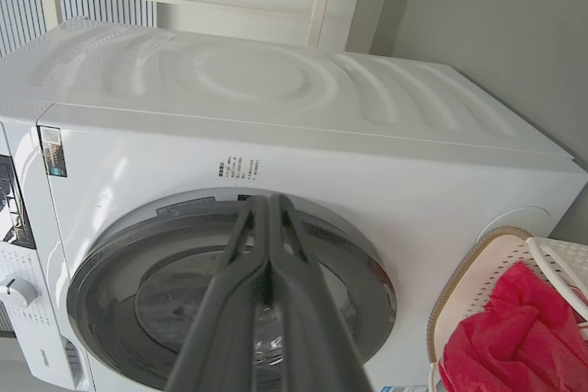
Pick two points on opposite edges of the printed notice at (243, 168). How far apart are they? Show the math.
Real span ≈ 4.9 cm
Edge pixels: (218, 166), (258, 170)
Span in pixels = √((258 - 218)² + (170 - 166)²) = 40 px
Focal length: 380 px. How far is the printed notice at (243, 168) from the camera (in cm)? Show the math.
Depth = focal length · real span / span in pixels = 380 · 4.9 / 40 = 46.6 cm
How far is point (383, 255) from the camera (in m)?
0.544
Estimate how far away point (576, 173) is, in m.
0.482
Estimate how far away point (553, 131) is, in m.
0.570
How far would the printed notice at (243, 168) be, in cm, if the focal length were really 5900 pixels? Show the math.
Depth = focal length · real span / span in pixels = 5900 · 4.9 / 40 = 722.8 cm
